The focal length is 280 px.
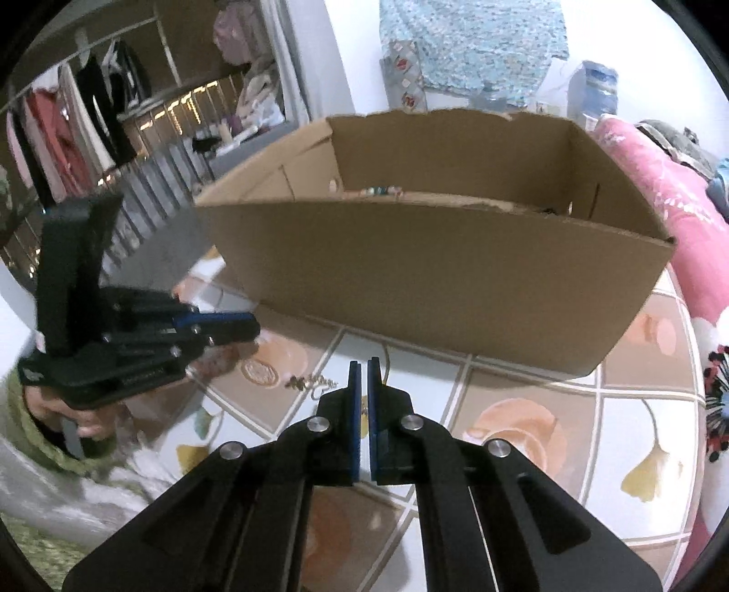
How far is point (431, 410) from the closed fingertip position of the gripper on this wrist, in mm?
59

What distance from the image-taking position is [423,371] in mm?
177

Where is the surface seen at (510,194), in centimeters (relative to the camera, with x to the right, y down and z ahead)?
(17.1, -12.3, 27.2)

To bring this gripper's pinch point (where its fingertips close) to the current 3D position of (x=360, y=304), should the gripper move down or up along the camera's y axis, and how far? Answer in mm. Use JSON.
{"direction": "up", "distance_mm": 35}

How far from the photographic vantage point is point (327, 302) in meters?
0.20

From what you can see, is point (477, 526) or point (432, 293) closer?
point (477, 526)

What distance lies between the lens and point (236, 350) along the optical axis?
224 mm

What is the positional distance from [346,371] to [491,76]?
2102 mm

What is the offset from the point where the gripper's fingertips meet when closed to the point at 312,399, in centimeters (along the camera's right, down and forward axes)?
(-3.4, 3.0, 5.2)

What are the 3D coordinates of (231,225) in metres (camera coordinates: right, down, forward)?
(-0.089, -0.052, 0.173)

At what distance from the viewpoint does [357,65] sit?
135.6cm

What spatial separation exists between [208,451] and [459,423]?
0.18 m

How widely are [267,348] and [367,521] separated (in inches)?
5.98

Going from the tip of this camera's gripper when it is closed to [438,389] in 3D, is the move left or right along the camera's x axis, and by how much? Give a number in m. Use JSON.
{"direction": "right", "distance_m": 0.047}

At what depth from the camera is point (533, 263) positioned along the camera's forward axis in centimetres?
10.1

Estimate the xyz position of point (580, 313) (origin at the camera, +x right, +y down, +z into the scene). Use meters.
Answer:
(0.107, 0.006, 0.106)

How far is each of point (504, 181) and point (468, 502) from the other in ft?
1.03

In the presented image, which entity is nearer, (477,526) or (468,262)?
(477,526)

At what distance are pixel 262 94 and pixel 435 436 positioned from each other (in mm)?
2128

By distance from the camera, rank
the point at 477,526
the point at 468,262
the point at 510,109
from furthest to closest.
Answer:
the point at 510,109
the point at 468,262
the point at 477,526

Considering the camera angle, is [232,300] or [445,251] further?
[232,300]

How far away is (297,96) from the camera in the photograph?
56.65 inches

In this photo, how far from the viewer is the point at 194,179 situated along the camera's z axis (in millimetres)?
2044

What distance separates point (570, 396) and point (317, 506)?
16.9 centimetres

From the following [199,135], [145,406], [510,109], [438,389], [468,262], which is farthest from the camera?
[199,135]

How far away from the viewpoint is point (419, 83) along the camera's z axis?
1484 mm

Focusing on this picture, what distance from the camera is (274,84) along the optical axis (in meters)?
1.43
